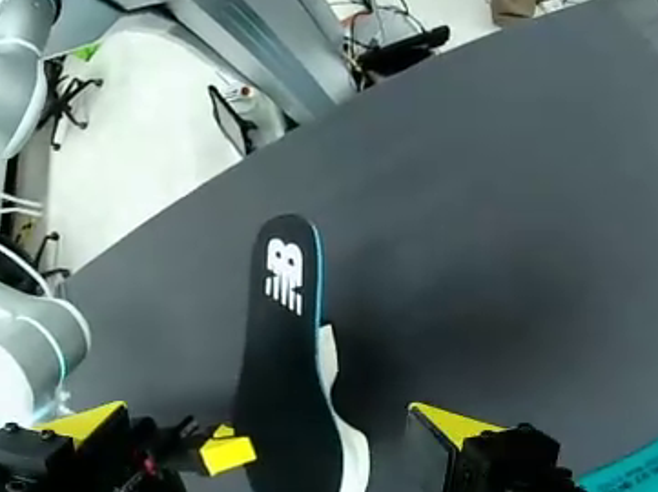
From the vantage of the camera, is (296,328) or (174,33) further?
(174,33)

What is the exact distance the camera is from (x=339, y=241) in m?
0.571

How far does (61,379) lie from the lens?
36.6 centimetres

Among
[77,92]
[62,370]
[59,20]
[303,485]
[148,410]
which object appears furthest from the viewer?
[77,92]

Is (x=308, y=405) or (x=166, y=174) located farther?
(x=166, y=174)

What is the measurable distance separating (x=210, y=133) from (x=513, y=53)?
1.580 metres

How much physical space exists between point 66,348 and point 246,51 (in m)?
0.687

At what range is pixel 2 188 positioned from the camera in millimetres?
2711

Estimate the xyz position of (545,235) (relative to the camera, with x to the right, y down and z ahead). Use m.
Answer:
(0.292, -0.016, 0.458)

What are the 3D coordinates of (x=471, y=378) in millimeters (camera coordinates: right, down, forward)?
(190, 167, 458)

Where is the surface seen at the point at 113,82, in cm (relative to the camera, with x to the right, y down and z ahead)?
(-154.6, -125.1, 235.8)

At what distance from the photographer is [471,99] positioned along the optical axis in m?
0.534

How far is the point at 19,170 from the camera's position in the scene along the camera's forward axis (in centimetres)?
290.2

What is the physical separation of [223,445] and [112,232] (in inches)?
82.74

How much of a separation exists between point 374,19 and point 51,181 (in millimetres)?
2713

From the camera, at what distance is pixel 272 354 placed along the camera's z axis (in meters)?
0.281

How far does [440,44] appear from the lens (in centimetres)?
92.4

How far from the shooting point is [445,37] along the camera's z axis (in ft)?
2.981

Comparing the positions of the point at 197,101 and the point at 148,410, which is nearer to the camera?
the point at 148,410

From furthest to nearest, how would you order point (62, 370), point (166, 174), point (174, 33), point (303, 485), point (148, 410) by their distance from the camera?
point (166, 174)
point (174, 33)
point (148, 410)
point (62, 370)
point (303, 485)

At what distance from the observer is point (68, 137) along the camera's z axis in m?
2.496

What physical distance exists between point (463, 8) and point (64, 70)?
3613mm

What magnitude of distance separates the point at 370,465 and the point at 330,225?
0.359 metres
